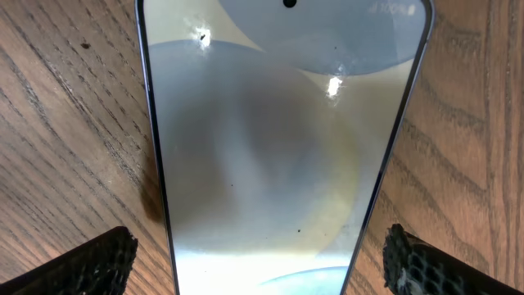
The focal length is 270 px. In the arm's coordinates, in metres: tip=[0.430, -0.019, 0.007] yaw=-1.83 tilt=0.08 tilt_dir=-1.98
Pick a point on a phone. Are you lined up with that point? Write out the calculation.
Phone: pixel (281, 76)
Where the gripper would land: (259, 233)
Offset right in the image ≈ 0.006 m
Offset up in the image ≈ 0.058 m
Image right, in the arm's axes = (cos(yaw), sin(yaw)) = (cos(-1.83), sin(-1.83)) = (-0.256, -0.967)
Image up, in the arm's axes = (-sin(yaw), cos(yaw)) = (0.967, -0.256)
Move = offset right · image right + offset up · image up = 0.006 · (-0.256, -0.967) + 0.058 · (0.967, -0.256) = (0.055, -0.021) m
Goal = tip + move = (0.430, -0.019) + (0.055, -0.021) = (0.485, -0.040) m
Length of the move = √(0.055² + (-0.021)²) = 0.059 m
Lined up (within 0.02 m)? 0.059 ≥ 0.02, so no
